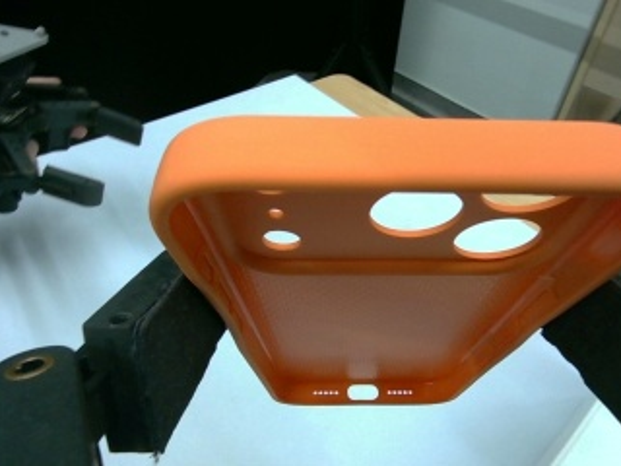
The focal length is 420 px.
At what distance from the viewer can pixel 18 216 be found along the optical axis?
47.3 cm

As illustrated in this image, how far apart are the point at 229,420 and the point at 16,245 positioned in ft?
0.97

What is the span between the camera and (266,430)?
12.04 inches

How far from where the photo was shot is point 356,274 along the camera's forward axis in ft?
0.26

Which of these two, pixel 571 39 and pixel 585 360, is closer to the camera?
pixel 585 360

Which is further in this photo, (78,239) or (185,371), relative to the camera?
(78,239)

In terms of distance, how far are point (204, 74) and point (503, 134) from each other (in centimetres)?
138.4

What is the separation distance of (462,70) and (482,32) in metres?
0.17

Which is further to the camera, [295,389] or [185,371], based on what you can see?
[295,389]

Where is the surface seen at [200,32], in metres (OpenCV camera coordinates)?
(-0.308, -0.570, 1.221)

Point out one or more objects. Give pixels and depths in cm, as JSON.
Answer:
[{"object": "orange silicone phone case", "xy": [412, 263], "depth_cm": 7.8}]

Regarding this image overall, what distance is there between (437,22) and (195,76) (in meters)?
0.92

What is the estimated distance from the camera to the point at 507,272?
0.254 ft

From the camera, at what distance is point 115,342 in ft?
0.21

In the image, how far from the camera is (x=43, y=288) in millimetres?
405

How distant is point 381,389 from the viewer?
0.564 ft

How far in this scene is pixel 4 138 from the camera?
1.086ft

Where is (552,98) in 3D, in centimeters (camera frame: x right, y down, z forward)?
(81.2, -45.4, 134.6)
